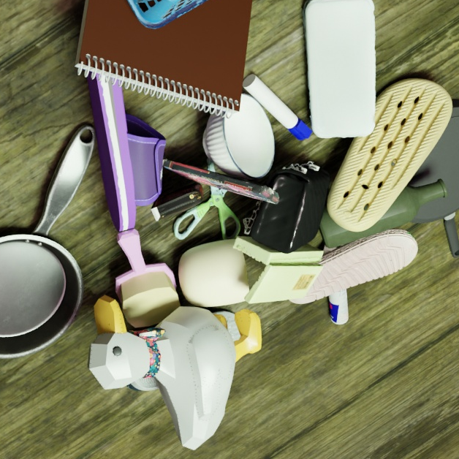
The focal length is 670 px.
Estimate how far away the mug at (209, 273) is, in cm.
104.0
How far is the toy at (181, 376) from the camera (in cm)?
96.8
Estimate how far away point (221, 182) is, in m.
0.904
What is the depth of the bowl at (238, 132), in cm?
92.6
